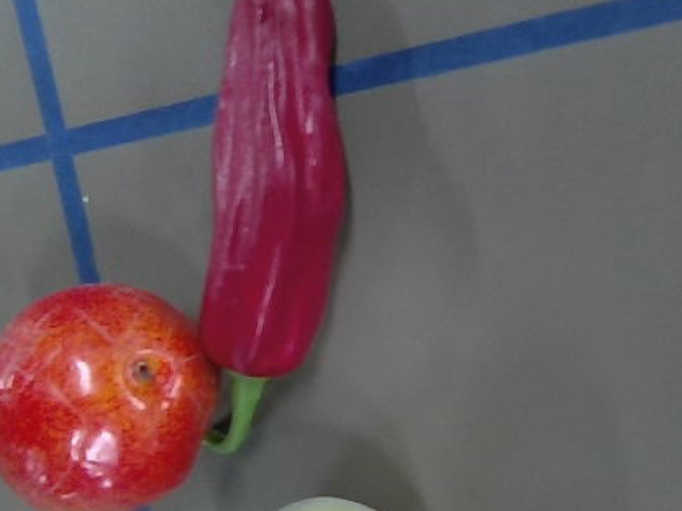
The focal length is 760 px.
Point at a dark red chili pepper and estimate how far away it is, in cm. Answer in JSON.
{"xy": [279, 172], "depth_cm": 22.8}
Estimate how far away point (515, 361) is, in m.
0.250
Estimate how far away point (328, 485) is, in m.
0.280
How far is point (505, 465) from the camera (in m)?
0.257
